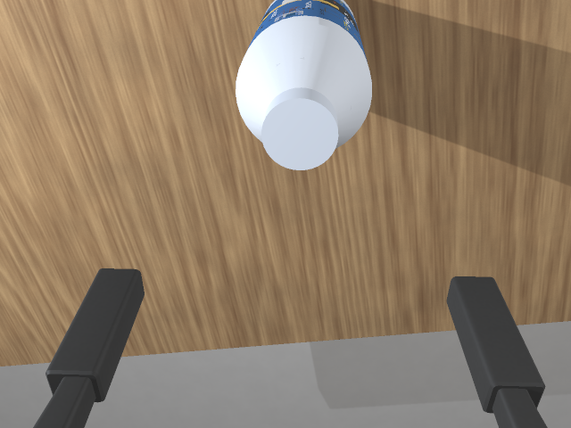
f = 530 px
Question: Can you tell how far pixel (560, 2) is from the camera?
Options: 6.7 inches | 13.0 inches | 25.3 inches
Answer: 13.0 inches

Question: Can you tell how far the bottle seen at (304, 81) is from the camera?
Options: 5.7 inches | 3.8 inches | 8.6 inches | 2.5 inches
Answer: 8.6 inches

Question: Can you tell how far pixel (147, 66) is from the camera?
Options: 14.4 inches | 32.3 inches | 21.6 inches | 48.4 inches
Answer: 14.4 inches

